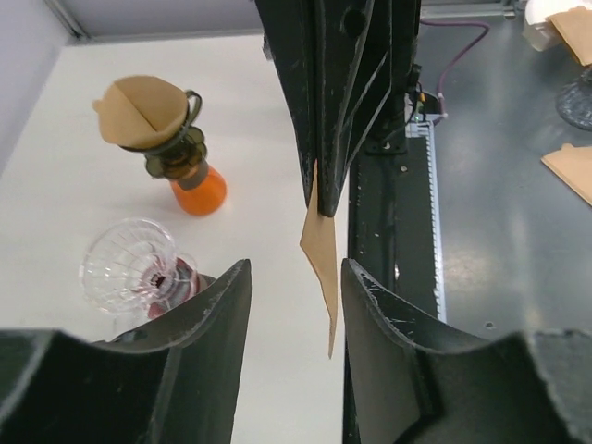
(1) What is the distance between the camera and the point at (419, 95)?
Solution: 66.3cm.
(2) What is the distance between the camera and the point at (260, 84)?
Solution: 73.9cm.
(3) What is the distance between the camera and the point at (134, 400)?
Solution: 5.0cm.
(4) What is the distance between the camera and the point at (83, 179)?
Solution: 69.3cm.
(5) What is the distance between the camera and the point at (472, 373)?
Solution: 4.3cm.
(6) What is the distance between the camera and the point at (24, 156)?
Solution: 73.9cm.
